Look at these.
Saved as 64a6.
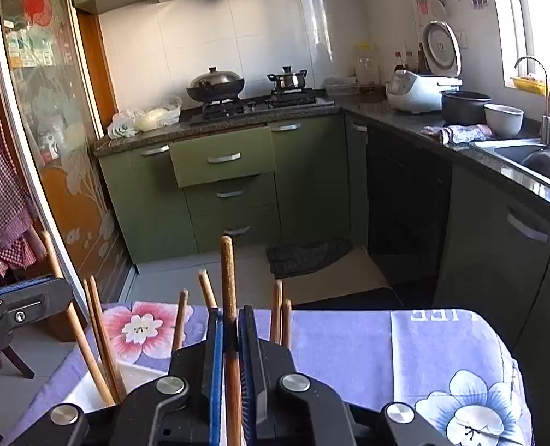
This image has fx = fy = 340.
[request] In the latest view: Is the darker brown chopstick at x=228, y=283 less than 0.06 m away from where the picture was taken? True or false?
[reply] false
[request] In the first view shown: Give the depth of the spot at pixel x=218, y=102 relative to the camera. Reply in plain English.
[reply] Close to 1.78 m.
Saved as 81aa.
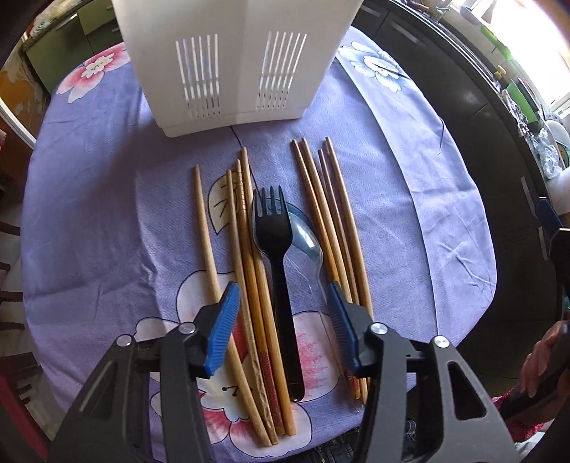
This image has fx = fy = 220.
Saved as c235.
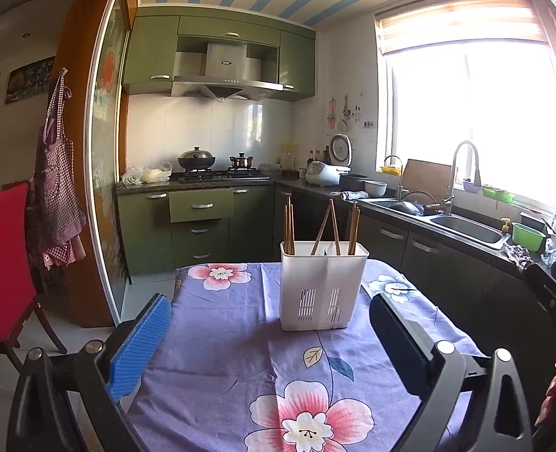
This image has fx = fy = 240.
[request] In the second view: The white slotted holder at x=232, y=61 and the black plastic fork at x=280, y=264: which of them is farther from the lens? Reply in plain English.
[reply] The black plastic fork is more distant.
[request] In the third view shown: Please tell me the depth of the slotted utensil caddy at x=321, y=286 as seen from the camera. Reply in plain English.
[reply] Approximately 0.39 m.
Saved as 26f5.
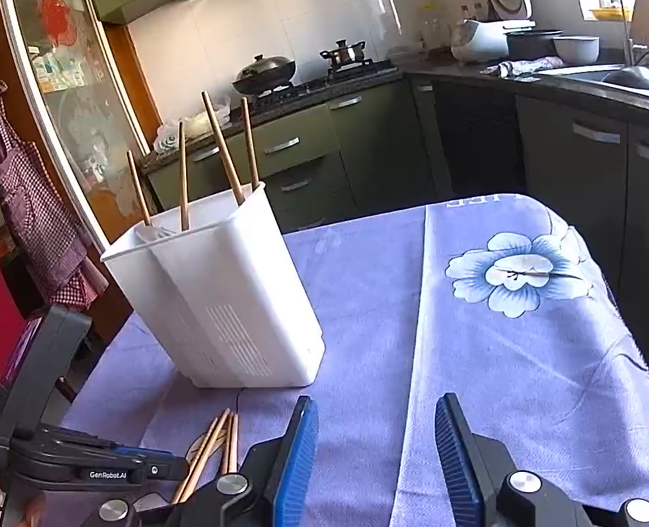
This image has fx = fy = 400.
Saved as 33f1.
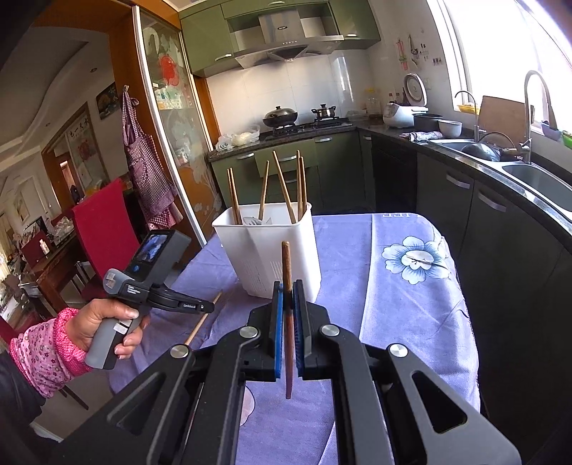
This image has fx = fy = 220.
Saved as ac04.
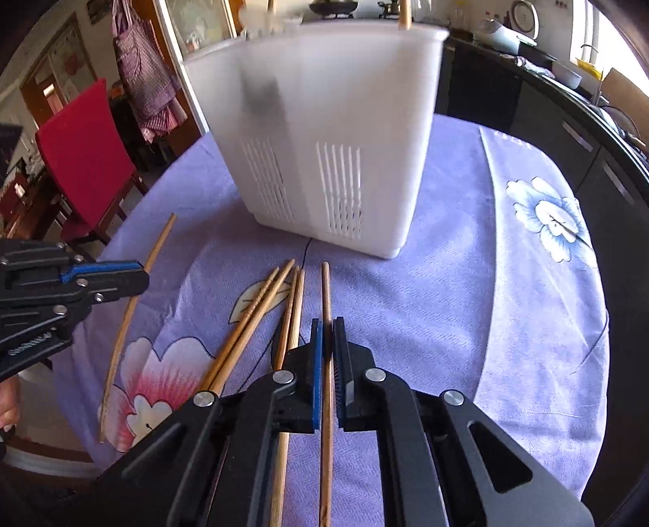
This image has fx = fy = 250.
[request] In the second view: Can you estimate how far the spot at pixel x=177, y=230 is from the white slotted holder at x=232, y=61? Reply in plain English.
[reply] Roughly 0.12 m in a straight line.
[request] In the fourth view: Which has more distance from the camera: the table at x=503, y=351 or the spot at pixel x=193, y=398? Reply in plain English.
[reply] The spot at pixel x=193, y=398, I'd say.
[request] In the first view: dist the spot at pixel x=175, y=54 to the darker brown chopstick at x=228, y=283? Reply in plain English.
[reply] roughly 2.11 m
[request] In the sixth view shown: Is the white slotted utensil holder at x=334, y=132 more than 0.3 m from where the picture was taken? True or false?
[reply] false
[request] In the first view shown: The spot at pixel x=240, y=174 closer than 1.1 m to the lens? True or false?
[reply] false
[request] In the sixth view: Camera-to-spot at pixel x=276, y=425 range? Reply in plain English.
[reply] That's 0.06 m.
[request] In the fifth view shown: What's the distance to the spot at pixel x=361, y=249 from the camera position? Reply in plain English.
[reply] It's roughly 0.44 m from the lens.
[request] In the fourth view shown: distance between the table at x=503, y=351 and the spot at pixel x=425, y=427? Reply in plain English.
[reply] It comes to 0.09 m.
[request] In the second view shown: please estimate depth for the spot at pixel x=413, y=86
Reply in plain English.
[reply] Somewhere near 0.25 m.
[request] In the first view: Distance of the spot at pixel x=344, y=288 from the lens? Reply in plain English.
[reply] I'd say 1.60 m.
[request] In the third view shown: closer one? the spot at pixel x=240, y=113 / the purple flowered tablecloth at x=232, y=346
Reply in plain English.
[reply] That would be the purple flowered tablecloth at x=232, y=346.
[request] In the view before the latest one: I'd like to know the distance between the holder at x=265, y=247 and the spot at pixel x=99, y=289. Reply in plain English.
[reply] Around 1.26 m.
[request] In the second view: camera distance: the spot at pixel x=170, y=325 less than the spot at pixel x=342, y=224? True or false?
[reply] true
